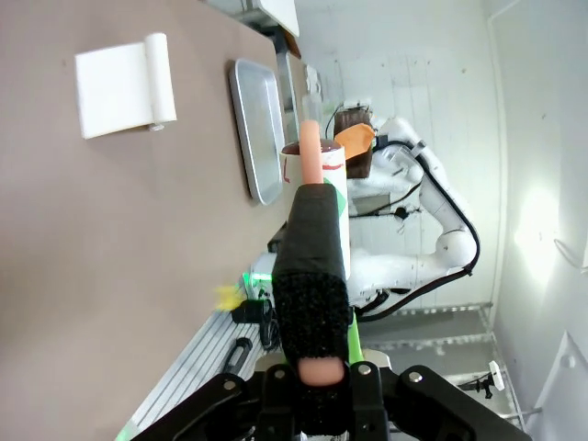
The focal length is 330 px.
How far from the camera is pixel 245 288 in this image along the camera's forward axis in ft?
3.402

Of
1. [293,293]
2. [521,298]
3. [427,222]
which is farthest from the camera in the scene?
[427,222]

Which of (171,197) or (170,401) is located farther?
(170,401)

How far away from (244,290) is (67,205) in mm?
774

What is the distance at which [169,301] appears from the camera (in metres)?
0.462

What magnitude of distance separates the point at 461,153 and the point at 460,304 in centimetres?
198.3

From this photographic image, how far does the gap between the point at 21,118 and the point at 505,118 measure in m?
3.887

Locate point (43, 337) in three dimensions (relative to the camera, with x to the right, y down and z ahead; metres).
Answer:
(-0.245, 0.110, 0.248)

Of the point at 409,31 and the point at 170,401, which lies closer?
the point at 170,401

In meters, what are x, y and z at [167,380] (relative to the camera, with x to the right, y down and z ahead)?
(-0.261, 0.320, 0.604)

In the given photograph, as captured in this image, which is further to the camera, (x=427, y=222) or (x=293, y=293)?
(x=427, y=222)

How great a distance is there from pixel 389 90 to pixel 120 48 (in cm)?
354.1

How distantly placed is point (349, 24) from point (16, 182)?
375.7cm

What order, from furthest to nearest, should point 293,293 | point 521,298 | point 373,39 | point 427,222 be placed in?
point 427,222, point 373,39, point 521,298, point 293,293

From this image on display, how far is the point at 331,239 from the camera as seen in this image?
10.1cm

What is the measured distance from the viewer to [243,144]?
727mm

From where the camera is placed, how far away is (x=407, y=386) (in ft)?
0.292

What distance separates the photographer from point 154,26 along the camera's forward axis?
42.9 cm

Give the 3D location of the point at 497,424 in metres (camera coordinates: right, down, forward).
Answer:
(0.056, 0.055, 0.068)

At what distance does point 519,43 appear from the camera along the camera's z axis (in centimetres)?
226.0

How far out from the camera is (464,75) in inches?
121.18

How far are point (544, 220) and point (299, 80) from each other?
93.62 inches

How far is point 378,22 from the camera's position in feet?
10.166
